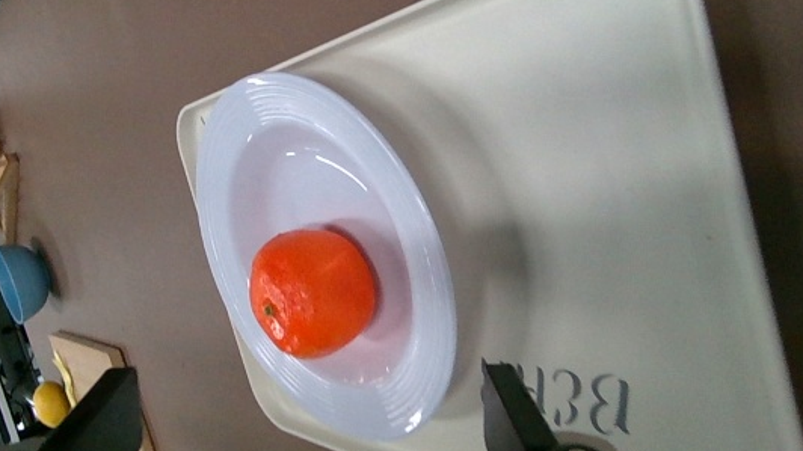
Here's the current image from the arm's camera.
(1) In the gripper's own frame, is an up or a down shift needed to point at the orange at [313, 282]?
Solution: down
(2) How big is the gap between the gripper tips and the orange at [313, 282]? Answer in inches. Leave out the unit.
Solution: 5.9
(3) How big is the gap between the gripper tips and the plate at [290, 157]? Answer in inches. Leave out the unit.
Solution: 9.0
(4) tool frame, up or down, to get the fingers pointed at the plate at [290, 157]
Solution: up
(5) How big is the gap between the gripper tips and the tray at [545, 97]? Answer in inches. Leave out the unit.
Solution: 5.8
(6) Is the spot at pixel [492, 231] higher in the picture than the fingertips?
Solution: yes
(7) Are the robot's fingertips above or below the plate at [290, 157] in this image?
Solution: below
